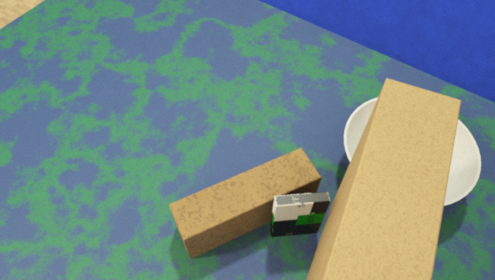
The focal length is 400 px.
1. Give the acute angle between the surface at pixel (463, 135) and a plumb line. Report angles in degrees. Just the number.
27
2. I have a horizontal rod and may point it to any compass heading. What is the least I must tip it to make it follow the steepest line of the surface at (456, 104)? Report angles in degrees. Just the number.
1
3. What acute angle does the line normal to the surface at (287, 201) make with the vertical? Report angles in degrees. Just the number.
2
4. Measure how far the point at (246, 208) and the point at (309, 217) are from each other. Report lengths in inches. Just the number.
2.3
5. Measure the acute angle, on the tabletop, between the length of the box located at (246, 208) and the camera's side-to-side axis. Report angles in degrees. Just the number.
26
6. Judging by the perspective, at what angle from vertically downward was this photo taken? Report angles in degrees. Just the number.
34
